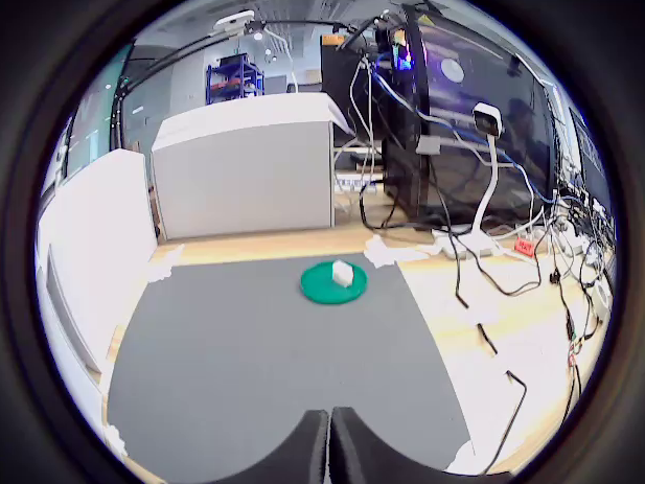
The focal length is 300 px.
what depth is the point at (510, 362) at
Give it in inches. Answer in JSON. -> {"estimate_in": 9.0}
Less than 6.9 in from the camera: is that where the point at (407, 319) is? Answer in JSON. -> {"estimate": false}
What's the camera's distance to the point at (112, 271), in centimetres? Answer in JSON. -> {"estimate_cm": 31.4}
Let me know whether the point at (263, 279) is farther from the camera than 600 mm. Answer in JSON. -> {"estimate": false}
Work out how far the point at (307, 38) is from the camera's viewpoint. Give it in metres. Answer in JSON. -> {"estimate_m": 3.516}
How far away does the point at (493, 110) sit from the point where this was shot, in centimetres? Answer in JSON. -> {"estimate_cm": 33.9}
